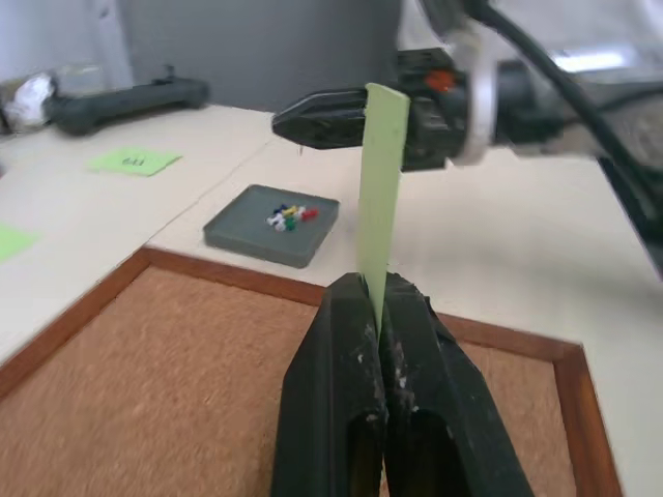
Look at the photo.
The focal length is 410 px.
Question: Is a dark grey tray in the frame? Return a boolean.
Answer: true

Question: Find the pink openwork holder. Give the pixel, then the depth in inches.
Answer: I don't see the pink openwork holder anywhere in the frame.

